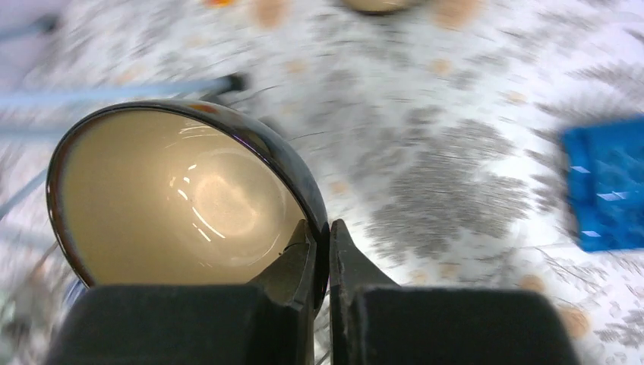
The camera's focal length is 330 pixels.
Depth comparison between the spot at x=405, y=163 and the dark brown bowl at pixel x=182, y=198: which is farther? -> The spot at x=405, y=163.
Report the depth value at the spot at x=399, y=264. -> ~31.9 centimetres.
Which is more close to camera, the spot at x=532, y=218 or the spot at x=178, y=192? -> The spot at x=178, y=192.
camera to the spot at x=112, y=215 distance pls -> ~15.8 centimetres.
Distance from camera: which is greater, the spot at x=473, y=194 or the spot at x=83, y=198? -> The spot at x=473, y=194.
Straight-line distance, the spot at x=532, y=218 to the dark brown bowl at pixel x=182, y=198? -> ~26.9 centimetres.
